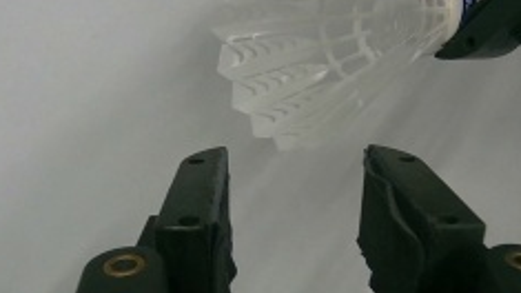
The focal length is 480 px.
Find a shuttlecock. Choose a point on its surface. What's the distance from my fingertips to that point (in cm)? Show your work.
Where the fingertips would meet: at (285, 185), depth ~ 10.8 cm
Shuttlecock: at (338, 9), depth ~ 12.5 cm
Ahead = object depth - fingertip depth = 12.5 - 10.8 = 1.7 cm
Right of the fingertips ~ 1.5 cm
Down from the fingertips ~ -4.7 cm
Total distance = sqrt(ahead**2 + right**2 + down**2) = sqrt(1.7**2 + 1.5**2 + (-4.7)**2) = 5.2 cm
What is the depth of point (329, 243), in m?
0.177
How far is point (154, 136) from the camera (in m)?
0.181
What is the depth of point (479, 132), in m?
0.202
